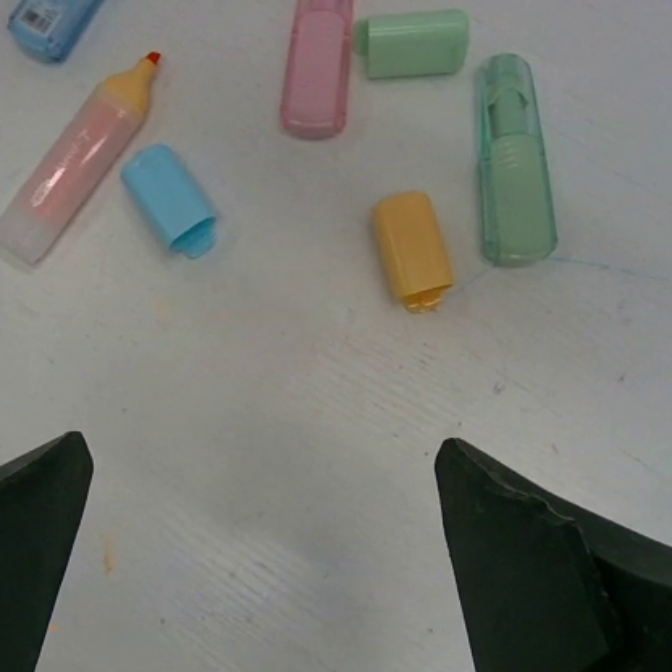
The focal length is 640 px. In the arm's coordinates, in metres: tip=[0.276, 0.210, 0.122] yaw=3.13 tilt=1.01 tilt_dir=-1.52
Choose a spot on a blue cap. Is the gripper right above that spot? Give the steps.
Blue cap: at (178, 210)
Where the gripper would land: (295, 457)
Error right in the image ≈ -0.046 m
Error up in the image ≈ 0.095 m
Image right, in the arm's axes = (cos(yaw), sin(yaw)) = (cos(3.13), sin(3.13)) = (-1.000, 0.012)
Image up, in the arm's axes = (-sin(yaw), cos(yaw)) = (-0.012, -1.000)
Move = error right · image right + error up · image up = -0.046 · (-1.000, 0.012) + 0.095 · (-0.012, -1.000) = (0.045, -0.096) m
Target = tip + move = (0.276, 0.210) + (0.045, -0.096) = (0.321, 0.114) m
Distance to move = √(0.045² + (-0.096)²) = 0.106 m
Lined up (within 0.02 m)? 0.106 ≥ 0.02, so no
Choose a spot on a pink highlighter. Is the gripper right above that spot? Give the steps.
Pink highlighter: at (314, 102)
Where the gripper would land: (295, 457)
Error right in the image ≈ 0.007 m
Error up in the image ≈ 0.141 m
Image right, in the arm's axes = (cos(yaw), sin(yaw)) = (cos(3.13), sin(3.13)) = (-1.000, 0.012)
Image up, in the arm's axes = (-sin(yaw), cos(yaw)) = (-0.012, -1.000)
Move = error right · image right + error up · image up = 0.007 · (-1.000, 0.012) + 0.141 · (-0.012, -1.000) = (-0.009, -0.141) m
Target = tip + move = (0.276, 0.210) + (-0.009, -0.141) = (0.267, 0.069) m
Distance to move = √((-0.009)² + (-0.141)²) = 0.141 m
Lined up (within 0.02 m)? 0.141 ≥ 0.02, so no
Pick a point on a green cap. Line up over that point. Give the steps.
Green cap: at (419, 42)
Where the gripper would land: (295, 457)
Error right in the image ≈ 0.049 m
Error up in the image ≈ 0.162 m
Image right, in the arm's axes = (cos(yaw), sin(yaw)) = (cos(3.13), sin(3.13)) = (-1.000, 0.012)
Image up, in the arm's axes = (-sin(yaw), cos(yaw)) = (-0.012, -1.000)
Move = error right · image right + error up · image up = 0.049 · (-1.000, 0.012) + 0.162 · (-0.012, -1.000) = (-0.051, -0.161) m
Target = tip + move = (0.276, 0.210) + (-0.051, -0.161) = (0.225, 0.049) m
Distance to move = √((-0.051)² + (-0.161)²) = 0.169 m
Lined up before the move (within 0.02 m)? 0.169 ≥ 0.02, so no
